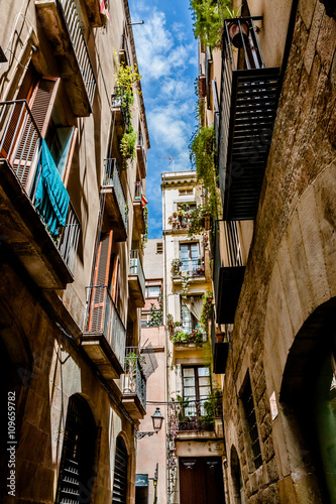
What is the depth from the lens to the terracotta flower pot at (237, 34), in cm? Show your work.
Opposite edges: (237, 20), (237, 48)
Physical size across the view ≈ 33.7 cm
Size in pixels = 48 - 20 = 28 px
Focal length ≈ 360 px
Distance = focal length · physical size / size in pixels = 360 · 33.7 / 28 = 433.3 cm
